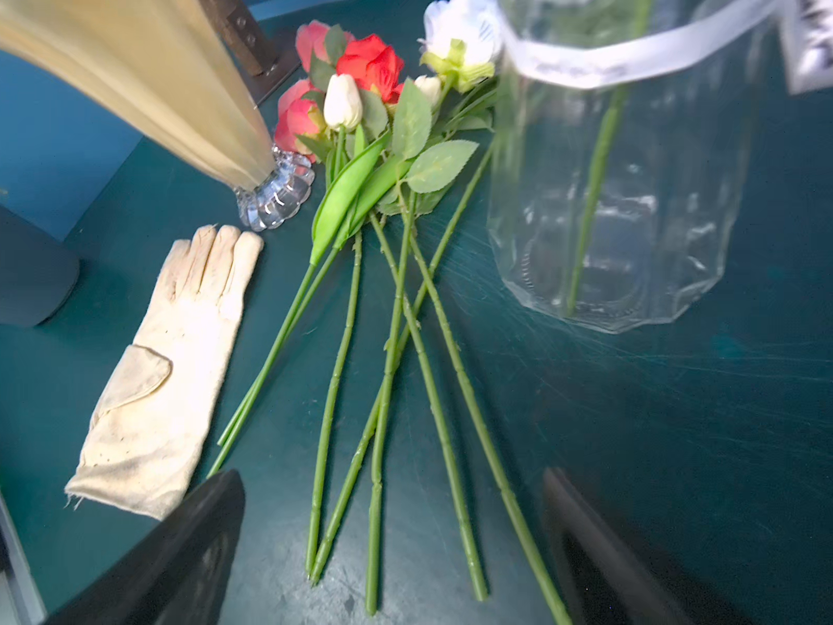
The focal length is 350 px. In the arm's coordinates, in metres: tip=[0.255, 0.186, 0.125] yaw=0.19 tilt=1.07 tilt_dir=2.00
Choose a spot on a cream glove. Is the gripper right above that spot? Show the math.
Cream glove: at (150, 424)
Going straight down, the gripper lands at: (469, 515)
Offset right in the picture ≈ -0.265 m
Offset up in the picture ≈ 0.063 m
Picture right, in the arm's axes = (cos(yaw), sin(yaw)) = (cos(0.19), sin(0.19)) = (0.982, 0.189)
Picture up, in the arm's axes = (-sin(yaw), cos(yaw)) = (-0.189, 0.982)
Move = offset right × picture right + offset up × picture up = -0.265 × (0.982, 0.189) + 0.063 × (-0.189, 0.982) = (-0.272, 0.012) m
New position = tip + move = (0.255, 0.186) + (-0.272, 0.012) = (-0.017, 0.198) m
Distance to move = √((-0.272)² + 0.012²) = 0.272 m
Lined up (within 0.02 m)? 0.272 ≥ 0.02, so no
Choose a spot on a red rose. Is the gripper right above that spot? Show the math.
Red rose: at (371, 61)
Going straight down, the gripper lands at: (469, 515)
Offset right in the picture ≈ -0.037 m
Offset up in the picture ≈ 0.333 m
Picture right, in the arm's axes = (cos(yaw), sin(yaw)) = (cos(0.19), sin(0.19)) = (0.982, 0.189)
Picture up, in the arm's axes = (-sin(yaw), cos(yaw)) = (-0.189, 0.982)
Move = offset right × picture right + offset up × picture up = -0.037 × (0.982, 0.189) + 0.333 × (-0.189, 0.982) = (-0.099, 0.320) m
New position = tip + move = (0.255, 0.186) + (-0.099, 0.320) = (0.156, 0.506) m
Distance to move = √((-0.099)² + 0.320²) = 0.335 m
Lined up (within 0.02 m)? 0.335 ≥ 0.02, so no
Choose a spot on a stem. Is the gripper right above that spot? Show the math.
Stem: at (358, 244)
Going straight down, the gripper lands at: (469, 515)
Offset right in the picture ≈ -0.070 m
Offset up in the picture ≈ 0.187 m
Picture right, in the arm's axes = (cos(yaw), sin(yaw)) = (cos(0.19), sin(0.19)) = (0.982, 0.189)
Picture up, in the arm's axes = (-sin(yaw), cos(yaw)) = (-0.189, 0.982)
Move = offset right × picture right + offset up × picture up = -0.070 × (0.982, 0.189) + 0.187 × (-0.189, 0.982) = (-0.104, 0.170) m
New position = tip + move = (0.255, 0.186) + (-0.104, 0.170) = (0.151, 0.356) m
Distance to move = √((-0.104)² + 0.170²) = 0.199 m
Lined up (within 0.02 m)? 0.199 ≥ 0.02, so no
